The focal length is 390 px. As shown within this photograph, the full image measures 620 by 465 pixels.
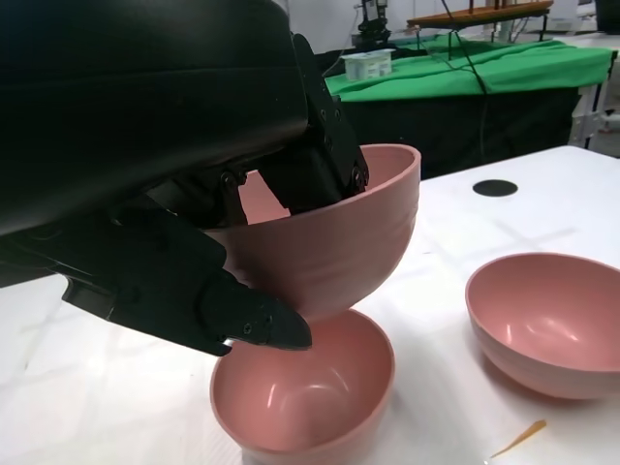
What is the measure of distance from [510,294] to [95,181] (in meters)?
0.325

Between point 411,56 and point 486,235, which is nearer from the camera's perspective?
point 486,235

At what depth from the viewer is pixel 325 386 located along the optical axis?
0.949 ft

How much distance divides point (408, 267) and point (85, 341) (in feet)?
1.140

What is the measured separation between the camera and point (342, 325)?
283 mm

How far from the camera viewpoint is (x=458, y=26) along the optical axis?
3.368 feet

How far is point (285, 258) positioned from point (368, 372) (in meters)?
0.182

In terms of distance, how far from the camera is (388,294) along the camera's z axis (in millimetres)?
383

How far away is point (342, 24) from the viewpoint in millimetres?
1836

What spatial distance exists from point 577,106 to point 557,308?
798 mm

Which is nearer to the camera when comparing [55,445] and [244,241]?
[244,241]

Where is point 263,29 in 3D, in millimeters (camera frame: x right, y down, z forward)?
(-10, -42, 78)

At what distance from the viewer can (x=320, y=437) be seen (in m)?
0.256

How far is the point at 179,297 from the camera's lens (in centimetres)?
9.4

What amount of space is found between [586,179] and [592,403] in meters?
0.386

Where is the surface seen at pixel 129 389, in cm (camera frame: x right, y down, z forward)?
(-16.0, 13.5, 32.8)

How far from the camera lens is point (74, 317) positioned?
17.12 inches

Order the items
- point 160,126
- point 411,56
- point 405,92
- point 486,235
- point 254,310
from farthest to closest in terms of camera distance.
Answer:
point 411,56
point 405,92
point 486,235
point 254,310
point 160,126

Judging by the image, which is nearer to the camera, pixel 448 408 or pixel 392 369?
pixel 392 369

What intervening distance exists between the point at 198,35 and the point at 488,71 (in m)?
0.919

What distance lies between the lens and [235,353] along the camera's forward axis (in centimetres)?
27.0

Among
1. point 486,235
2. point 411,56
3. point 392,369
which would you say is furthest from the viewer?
point 411,56

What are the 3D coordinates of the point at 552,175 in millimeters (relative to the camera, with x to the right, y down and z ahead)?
(345, -83, 553)
